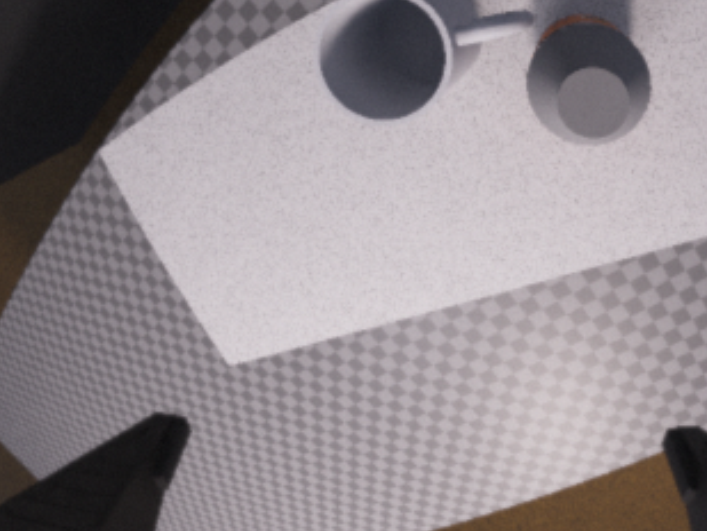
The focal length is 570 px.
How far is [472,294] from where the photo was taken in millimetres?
427

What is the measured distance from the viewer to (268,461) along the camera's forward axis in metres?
0.614

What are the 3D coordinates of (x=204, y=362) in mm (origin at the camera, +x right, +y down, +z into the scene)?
(-153, 96, 567)

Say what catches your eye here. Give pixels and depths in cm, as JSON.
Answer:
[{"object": "mug", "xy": [401, 49], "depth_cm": 35.4}, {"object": "bottle", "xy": [589, 85], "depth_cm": 20.8}]

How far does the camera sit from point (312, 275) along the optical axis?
18.44 inches

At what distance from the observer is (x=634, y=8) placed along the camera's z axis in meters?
0.294

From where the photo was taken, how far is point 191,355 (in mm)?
569

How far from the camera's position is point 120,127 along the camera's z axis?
46.3cm

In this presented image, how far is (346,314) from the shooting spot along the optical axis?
18.74 inches

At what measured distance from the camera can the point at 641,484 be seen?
129.5cm
